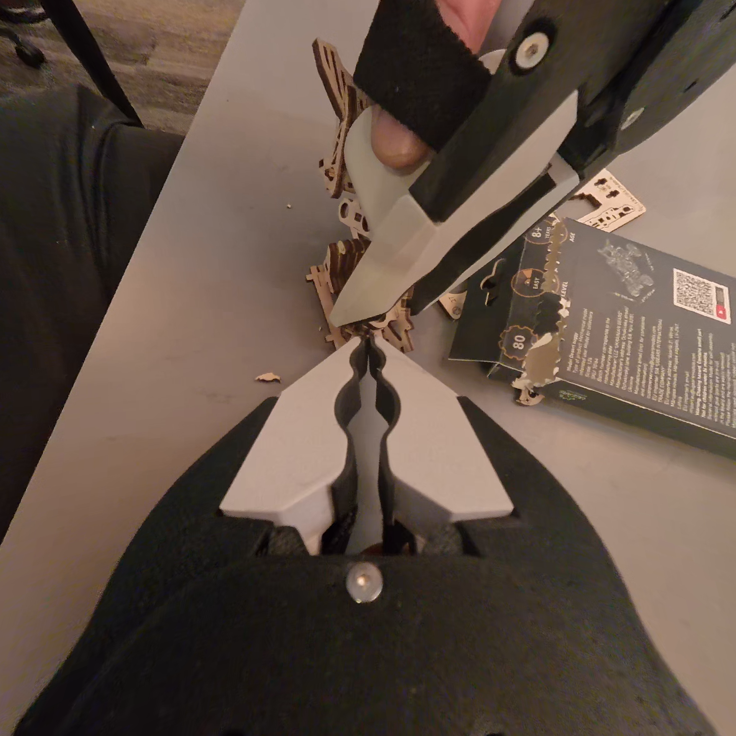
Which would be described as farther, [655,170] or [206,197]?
[655,170]

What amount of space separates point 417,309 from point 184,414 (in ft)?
0.413

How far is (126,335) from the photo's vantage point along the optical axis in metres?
0.160

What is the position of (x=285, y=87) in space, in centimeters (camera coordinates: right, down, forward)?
(-5.9, -20.2, 22.2)

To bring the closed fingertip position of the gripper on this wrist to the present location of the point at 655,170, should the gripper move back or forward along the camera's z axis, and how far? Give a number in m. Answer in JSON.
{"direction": "forward", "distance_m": 0.073}

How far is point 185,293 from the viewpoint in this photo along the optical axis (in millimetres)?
170

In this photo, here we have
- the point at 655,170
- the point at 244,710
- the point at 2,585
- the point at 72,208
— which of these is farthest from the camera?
the point at 655,170

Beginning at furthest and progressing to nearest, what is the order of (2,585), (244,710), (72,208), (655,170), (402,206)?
(655,170)
(72,208)
(2,585)
(402,206)
(244,710)

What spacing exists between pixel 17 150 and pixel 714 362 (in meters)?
0.404

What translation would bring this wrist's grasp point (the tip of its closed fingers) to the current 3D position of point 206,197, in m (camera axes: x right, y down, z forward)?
(-0.100, -0.089, 0.037)

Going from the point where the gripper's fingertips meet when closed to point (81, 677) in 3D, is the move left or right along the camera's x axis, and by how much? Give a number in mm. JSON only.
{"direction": "left", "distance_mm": 40}

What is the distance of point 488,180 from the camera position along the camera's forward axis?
0.083m

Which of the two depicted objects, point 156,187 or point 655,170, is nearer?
point 156,187

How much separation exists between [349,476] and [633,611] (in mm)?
55

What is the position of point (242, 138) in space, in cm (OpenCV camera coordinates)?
(-8.3, -15.3, 20.5)

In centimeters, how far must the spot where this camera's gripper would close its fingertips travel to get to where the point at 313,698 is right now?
12.7

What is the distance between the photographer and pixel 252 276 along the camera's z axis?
17.6cm

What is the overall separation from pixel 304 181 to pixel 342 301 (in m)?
0.122

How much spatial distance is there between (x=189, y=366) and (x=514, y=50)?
16.7 centimetres

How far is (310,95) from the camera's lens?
222 millimetres

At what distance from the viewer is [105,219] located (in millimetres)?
185

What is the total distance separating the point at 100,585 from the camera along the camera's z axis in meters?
0.128

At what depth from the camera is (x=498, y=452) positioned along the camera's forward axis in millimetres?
77

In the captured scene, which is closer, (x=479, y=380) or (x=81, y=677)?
(x=81, y=677)

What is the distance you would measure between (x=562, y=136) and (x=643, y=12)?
0.079ft

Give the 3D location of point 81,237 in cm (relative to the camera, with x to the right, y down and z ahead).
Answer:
(-16.4, -7.5, 17.7)

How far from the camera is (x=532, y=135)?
2.99 inches
